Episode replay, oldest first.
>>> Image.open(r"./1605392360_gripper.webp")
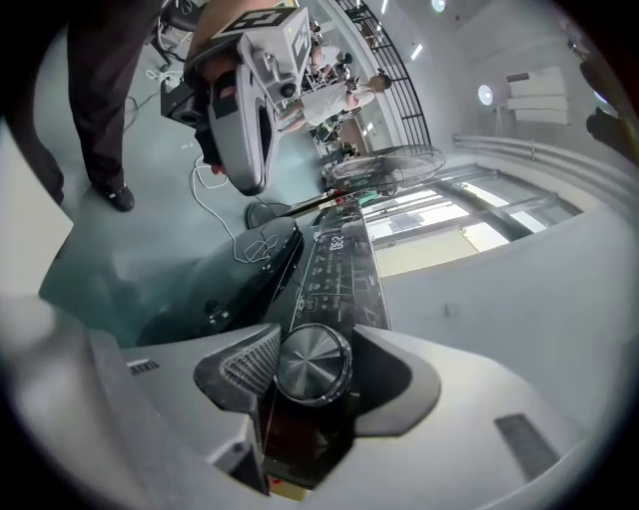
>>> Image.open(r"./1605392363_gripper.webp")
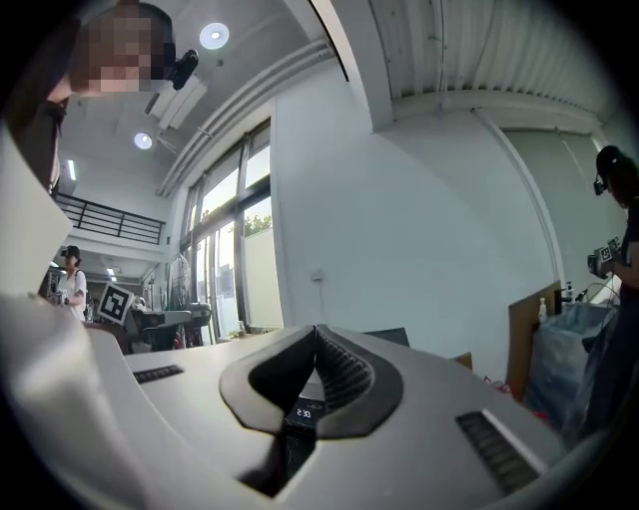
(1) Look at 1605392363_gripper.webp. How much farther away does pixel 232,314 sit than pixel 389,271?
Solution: 104 centimetres behind.
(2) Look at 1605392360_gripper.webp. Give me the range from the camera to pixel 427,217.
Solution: Depth: 205 centimetres.
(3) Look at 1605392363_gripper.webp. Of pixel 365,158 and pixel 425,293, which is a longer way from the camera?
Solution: Pixel 365,158 is the more distant one.
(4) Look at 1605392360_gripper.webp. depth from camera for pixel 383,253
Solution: Depth: 190 centimetres.
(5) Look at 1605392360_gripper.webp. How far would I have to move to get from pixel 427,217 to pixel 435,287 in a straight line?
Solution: About 169 centimetres apart.
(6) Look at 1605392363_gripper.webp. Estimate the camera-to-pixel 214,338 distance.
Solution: Close to 212 centimetres.
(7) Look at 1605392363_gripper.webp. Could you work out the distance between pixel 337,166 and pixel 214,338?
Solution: I'd say 314 centimetres.
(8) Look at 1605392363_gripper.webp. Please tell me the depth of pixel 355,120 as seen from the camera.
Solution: Close to 126 centimetres.
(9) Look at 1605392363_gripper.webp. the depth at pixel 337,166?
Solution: Maybe 126 centimetres.
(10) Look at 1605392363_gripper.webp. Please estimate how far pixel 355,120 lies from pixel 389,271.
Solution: 156 centimetres
